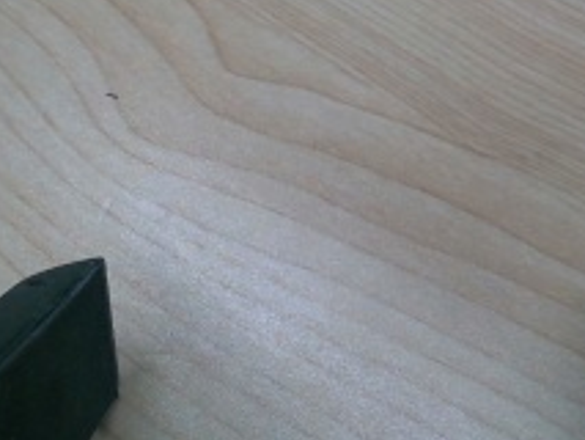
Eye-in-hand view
Prompt: How much farther from the camera is the spot at pixel (201, 31) than the spot at pixel (476, 331)? I need it in metres.
Response: 0.039

Prompt: What's the camera's distance to the spot at pixel (468, 287)? I need it in metres.
Response: 0.104

Prompt: Along the viewing direction, how far away is the spot at pixel (561, 422)? I need it in metres.
Response: 0.091

Prompt: Estimate the camera's range to the spot at pixel (185, 221). I need it in metres.
Response: 0.114

